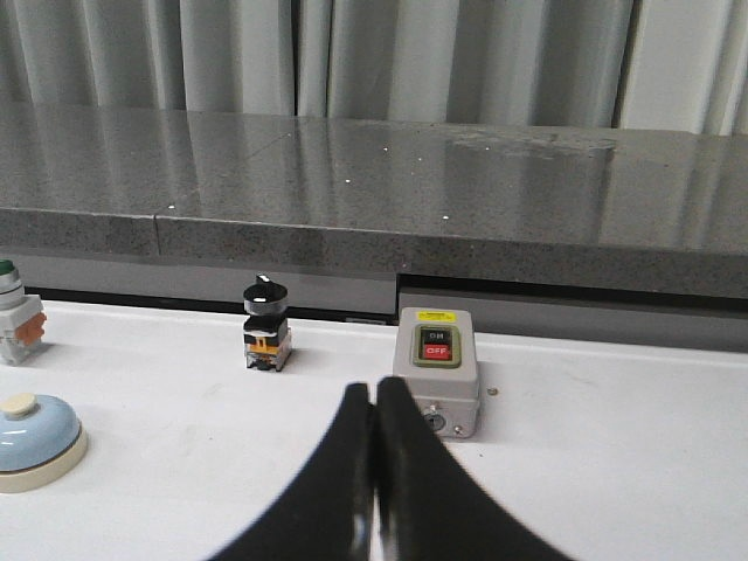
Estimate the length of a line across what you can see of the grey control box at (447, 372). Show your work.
Real size ≈ 5.6 cm
Endpoints: (393, 372), (477, 372)
Size in pixels = 477 - 393 = 84 px
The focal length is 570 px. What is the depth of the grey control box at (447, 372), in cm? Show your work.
Distance = focal length * real size / size in pixels = 570 * 5.6 / 84 = 38.0 cm
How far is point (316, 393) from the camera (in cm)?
44.2
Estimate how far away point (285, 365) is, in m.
0.476
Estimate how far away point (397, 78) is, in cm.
108.2
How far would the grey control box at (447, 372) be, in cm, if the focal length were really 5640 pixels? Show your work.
Distance = focal length * real size / size in pixels = 5640 * 5.6 / 84 = 376.0 cm
